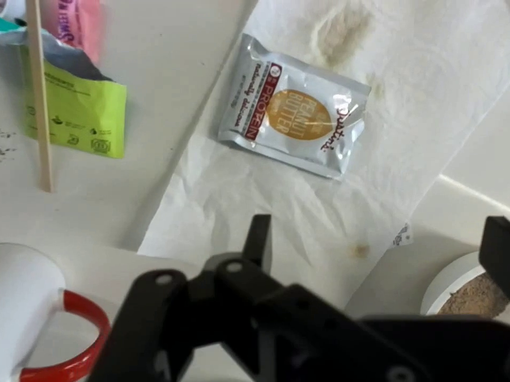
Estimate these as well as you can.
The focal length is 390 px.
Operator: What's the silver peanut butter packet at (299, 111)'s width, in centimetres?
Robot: around 6.8 cm
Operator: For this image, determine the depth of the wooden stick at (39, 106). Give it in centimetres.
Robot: around 23.3 cm
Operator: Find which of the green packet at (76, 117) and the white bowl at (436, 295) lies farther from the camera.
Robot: the white bowl
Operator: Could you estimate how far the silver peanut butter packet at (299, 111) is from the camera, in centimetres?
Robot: around 26.6 cm
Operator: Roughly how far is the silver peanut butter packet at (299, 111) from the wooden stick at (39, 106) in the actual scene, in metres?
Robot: around 0.159 m
